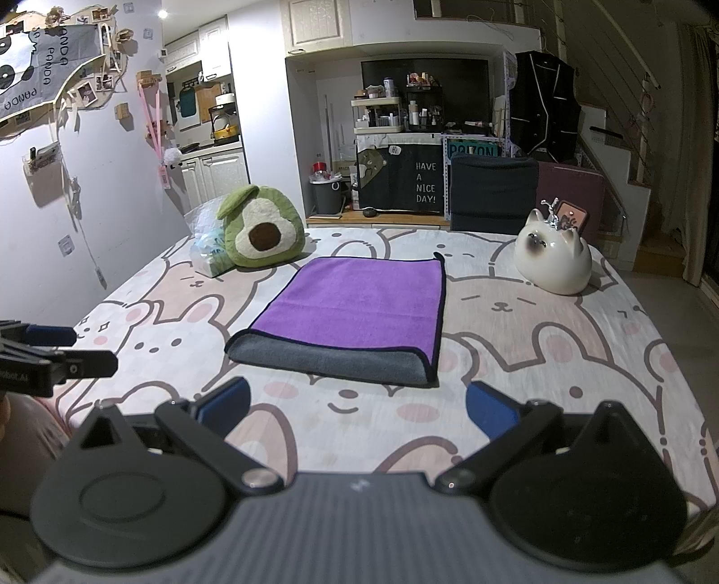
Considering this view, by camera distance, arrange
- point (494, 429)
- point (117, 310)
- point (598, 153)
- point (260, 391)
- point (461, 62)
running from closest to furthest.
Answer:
point (494, 429), point (260, 391), point (117, 310), point (598, 153), point (461, 62)

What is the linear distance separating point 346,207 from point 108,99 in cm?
190.8

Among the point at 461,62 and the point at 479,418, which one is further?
the point at 461,62

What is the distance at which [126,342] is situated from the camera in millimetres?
506

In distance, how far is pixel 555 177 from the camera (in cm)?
156.9

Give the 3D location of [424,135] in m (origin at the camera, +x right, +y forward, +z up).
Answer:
(0.427, 1.952, 1.102)

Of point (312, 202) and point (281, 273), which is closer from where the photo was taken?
point (281, 273)

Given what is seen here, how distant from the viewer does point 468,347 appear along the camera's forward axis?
0.440 meters

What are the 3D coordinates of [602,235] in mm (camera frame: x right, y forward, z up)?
(1736, 1880, 495)

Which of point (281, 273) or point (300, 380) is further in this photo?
point (281, 273)

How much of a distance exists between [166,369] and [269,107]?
2133 millimetres

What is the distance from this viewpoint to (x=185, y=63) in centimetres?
188.9

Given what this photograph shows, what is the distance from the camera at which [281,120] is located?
2.008 meters

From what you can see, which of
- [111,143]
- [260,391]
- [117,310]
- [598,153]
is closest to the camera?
[260,391]

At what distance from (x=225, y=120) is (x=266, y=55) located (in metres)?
0.764

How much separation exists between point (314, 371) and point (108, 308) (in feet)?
1.845

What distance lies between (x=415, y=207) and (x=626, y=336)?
1.984 metres

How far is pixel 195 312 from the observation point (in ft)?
1.883

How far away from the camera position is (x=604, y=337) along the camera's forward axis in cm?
41.6

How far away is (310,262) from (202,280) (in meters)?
0.245

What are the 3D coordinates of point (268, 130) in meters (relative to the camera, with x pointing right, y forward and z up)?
(-0.636, 2.070, 1.228)

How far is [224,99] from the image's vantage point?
204.3 cm

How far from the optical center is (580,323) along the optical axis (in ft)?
1.479
